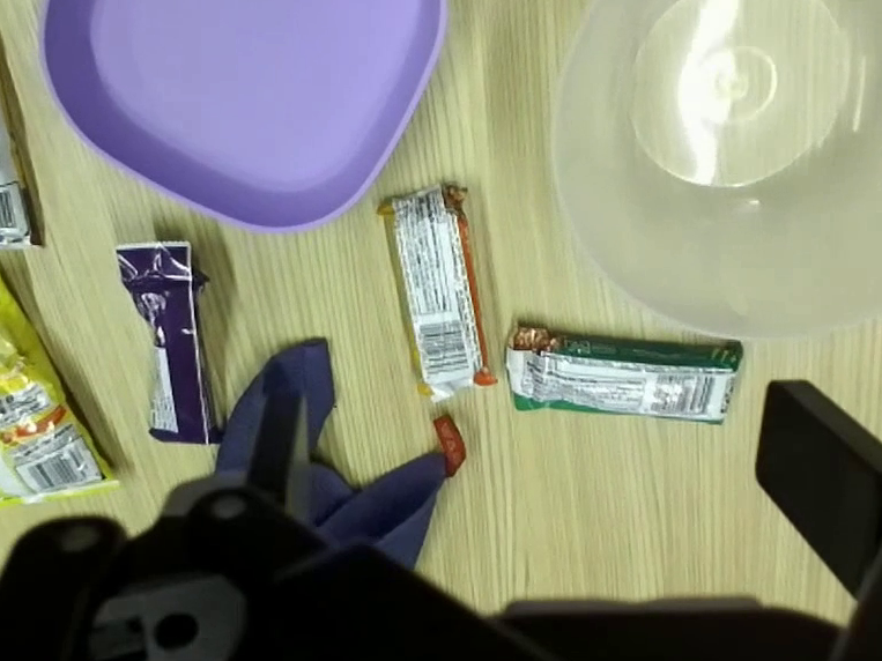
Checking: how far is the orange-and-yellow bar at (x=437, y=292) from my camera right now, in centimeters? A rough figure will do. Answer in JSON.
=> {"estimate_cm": 46}
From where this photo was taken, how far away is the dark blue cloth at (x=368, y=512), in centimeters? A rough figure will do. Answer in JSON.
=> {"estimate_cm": 54}
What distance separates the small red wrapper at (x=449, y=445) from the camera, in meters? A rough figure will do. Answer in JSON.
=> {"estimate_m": 0.51}
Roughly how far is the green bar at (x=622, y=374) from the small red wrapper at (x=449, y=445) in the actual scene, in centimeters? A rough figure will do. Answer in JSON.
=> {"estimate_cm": 11}
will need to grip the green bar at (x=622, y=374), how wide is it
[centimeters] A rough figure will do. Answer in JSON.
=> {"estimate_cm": 4}
